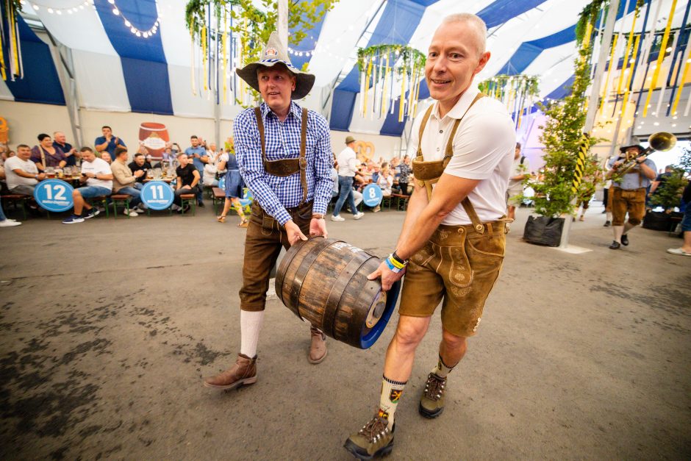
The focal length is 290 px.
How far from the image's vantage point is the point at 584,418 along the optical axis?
1.87 meters

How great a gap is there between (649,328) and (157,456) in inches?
173

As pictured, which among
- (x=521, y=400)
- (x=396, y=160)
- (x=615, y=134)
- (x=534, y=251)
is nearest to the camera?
(x=521, y=400)

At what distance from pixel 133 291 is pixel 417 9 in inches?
465

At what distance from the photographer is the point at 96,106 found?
10.9 metres

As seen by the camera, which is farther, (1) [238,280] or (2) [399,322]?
(1) [238,280]

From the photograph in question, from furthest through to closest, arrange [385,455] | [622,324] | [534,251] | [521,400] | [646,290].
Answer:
[534,251] > [646,290] > [622,324] > [521,400] > [385,455]

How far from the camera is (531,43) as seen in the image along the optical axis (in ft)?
41.5

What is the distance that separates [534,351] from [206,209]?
8.30 metres

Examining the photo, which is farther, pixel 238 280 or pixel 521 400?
pixel 238 280

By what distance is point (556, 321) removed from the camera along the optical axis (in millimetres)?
3070

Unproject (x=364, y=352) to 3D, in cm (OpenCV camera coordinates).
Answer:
(16, 102, 242)

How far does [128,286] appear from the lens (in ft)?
10.9

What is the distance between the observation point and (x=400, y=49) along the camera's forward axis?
33.2ft

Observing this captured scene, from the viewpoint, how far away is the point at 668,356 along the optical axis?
255 centimetres

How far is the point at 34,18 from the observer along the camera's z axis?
886 centimetres

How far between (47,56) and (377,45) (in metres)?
11.3

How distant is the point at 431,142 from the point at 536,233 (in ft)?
19.1

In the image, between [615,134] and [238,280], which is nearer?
[238,280]

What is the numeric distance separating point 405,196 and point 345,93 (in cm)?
781

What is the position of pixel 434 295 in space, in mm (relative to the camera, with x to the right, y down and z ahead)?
(482, 356, 1581)

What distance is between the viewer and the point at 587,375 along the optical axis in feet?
7.48

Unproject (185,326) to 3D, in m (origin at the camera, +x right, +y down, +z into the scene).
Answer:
(-1.44, 0.87, 2.62)
